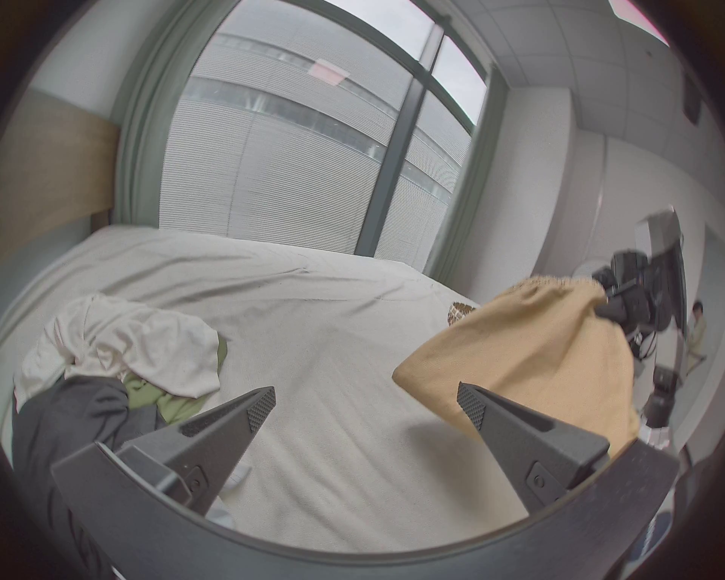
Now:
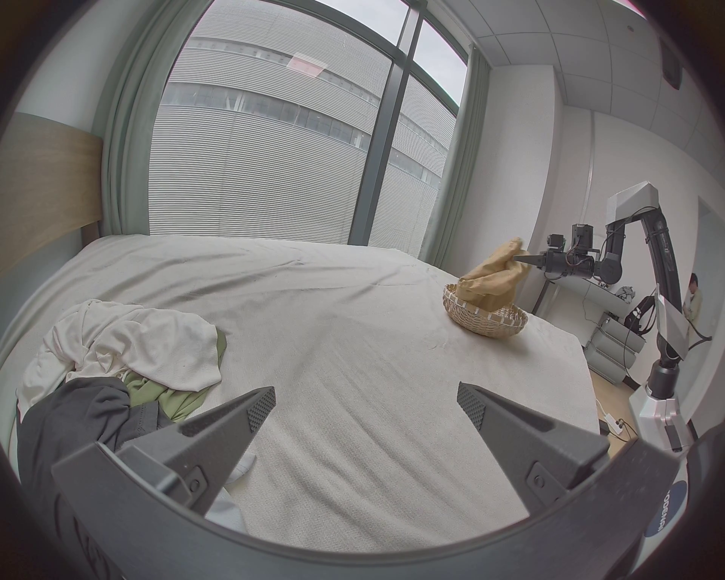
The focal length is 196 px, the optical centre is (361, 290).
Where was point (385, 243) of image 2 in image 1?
[392, 255]
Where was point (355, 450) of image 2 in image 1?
[347, 467]
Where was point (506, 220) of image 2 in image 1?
[514, 239]
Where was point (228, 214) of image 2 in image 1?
[238, 214]
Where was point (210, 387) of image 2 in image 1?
[208, 394]
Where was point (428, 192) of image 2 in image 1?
[438, 206]
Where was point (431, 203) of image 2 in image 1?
[439, 218]
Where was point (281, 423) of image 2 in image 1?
[277, 436]
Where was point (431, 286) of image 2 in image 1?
[434, 303]
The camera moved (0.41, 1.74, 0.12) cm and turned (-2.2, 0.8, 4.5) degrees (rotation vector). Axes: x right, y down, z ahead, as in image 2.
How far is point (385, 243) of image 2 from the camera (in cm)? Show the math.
Match in image 1: (392, 255)
Lens distortion: small
Corrected for the turn = (392, 255) rotated by (2.2, -0.8, -4.5) degrees = (386, 245)
Shift in y = 245 − 243 = 2 px, too small to triangulate
Depth ≈ 160.5 cm
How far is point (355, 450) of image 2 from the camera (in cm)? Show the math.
Match in image 1: (347, 467)
Lens distortion: too large to triangulate
Depth ≈ 18.1 cm
